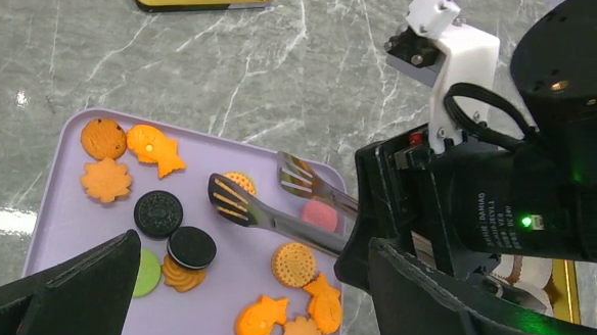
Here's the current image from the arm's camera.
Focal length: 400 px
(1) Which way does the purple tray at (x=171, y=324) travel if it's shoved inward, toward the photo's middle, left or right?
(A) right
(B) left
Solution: A
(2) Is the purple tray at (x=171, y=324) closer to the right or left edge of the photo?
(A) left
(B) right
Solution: A
